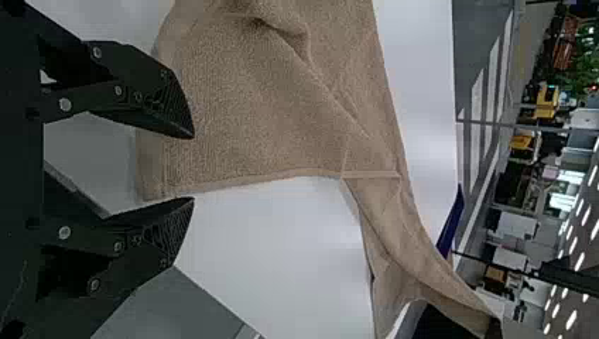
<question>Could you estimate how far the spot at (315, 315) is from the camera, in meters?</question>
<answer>about 0.395 m</answer>
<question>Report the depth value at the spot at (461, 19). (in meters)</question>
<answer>about 3.236 m</answer>
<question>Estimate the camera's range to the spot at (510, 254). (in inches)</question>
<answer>about 286.6 in</answer>
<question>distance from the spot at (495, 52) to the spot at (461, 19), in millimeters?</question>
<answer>about 2135 mm</answer>
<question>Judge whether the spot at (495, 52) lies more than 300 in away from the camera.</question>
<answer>nope</answer>
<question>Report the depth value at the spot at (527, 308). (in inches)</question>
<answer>about 298.3 in</answer>
